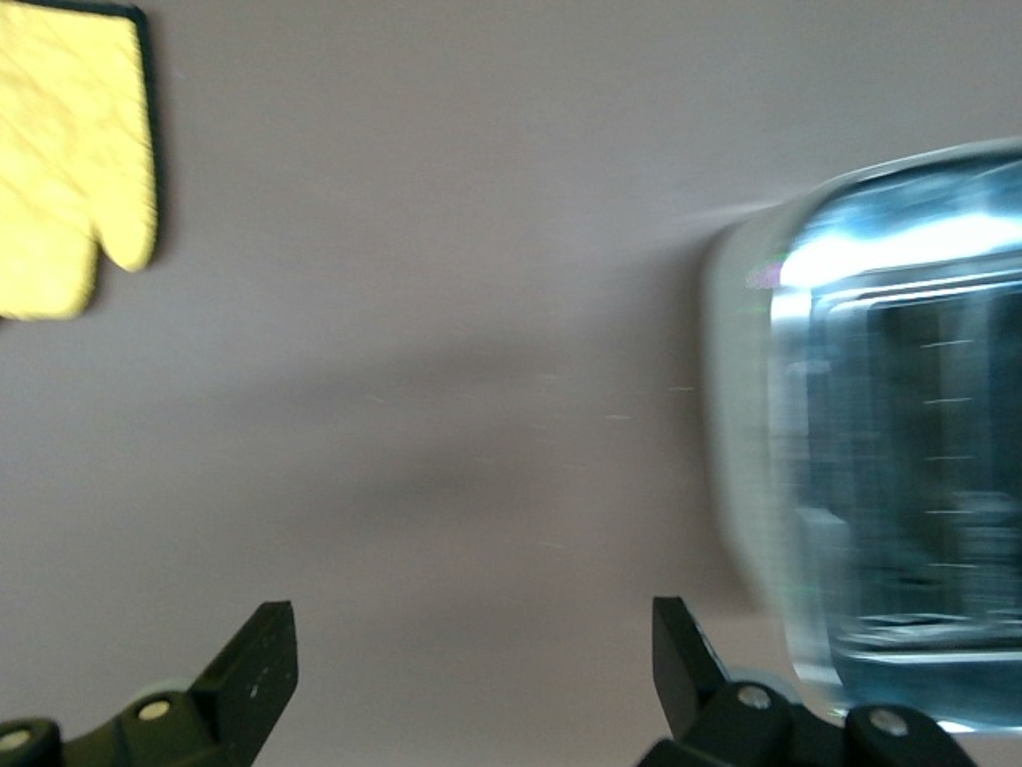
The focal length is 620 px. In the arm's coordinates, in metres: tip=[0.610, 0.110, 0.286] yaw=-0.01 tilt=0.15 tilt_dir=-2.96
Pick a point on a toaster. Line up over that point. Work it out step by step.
Toaster: pixel (895, 449)
Going straight down, the gripper lands at: (554, 411)
Offset right in the picture ~ 0.156 m
Offset up in the picture ~ 0.018 m (measured parallel to the ground, though from here the point appears below the landing spot)
Picture right, in the arm's axes = (cos(yaw), sin(yaw)) = (cos(-0.01), sin(-0.01)) = (1.000, -0.010)
Picture up, in the arm's axes = (-sin(yaw), cos(yaw)) = (0.010, 1.000)
Move = offset right * picture right + offset up * picture up = 0.156 * (1.000, -0.010) + 0.018 * (0.010, 1.000) = (0.156, 0.016) m
Goal = tip + move = (0.610, 0.110) + (0.156, 0.016) = (0.766, 0.126) m
Length of the move = sqrt(0.156**2 + 0.016**2) = 0.157 m
Lined up to begin with (within 0.02 m)? 0.157 >= 0.02, so no
